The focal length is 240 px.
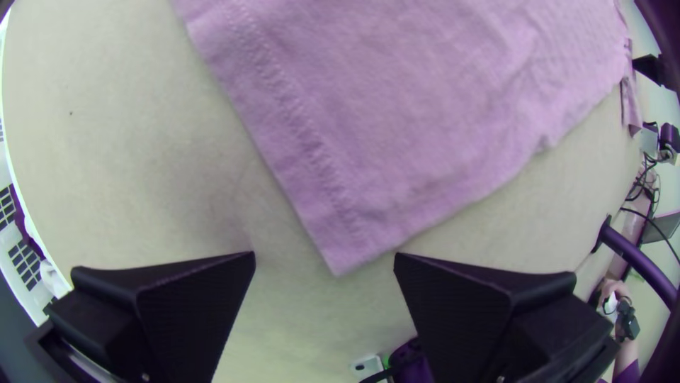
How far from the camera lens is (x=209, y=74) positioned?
0.083 metres

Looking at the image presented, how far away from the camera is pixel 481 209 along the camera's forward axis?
0.393 ft

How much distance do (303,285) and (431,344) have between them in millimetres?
74

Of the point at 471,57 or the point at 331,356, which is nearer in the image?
the point at 471,57

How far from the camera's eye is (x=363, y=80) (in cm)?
9.0

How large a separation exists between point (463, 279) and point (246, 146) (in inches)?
3.63

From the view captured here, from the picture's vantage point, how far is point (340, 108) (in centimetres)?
9.4

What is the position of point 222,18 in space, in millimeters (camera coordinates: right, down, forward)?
(-41, -73, 74)

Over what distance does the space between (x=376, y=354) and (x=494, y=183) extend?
0.494 ft

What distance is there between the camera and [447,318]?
0.065 metres

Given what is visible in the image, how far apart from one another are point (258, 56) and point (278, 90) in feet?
0.055

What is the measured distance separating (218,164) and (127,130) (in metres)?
0.053

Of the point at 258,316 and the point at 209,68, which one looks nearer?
the point at 209,68

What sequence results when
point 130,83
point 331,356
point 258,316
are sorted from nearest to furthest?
point 130,83 < point 258,316 < point 331,356

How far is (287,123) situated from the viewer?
3.71 inches

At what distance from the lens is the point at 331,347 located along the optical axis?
15.0 cm

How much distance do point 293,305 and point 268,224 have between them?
55 millimetres

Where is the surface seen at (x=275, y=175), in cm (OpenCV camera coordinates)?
(-2.0, -0.9, 10.2)

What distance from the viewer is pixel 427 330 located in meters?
0.076

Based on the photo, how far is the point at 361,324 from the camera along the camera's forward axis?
0.469 feet

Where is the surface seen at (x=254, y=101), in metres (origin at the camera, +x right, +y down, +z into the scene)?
(-0.027, -0.038, 0.089)

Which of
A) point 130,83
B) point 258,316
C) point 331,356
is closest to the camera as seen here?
point 130,83
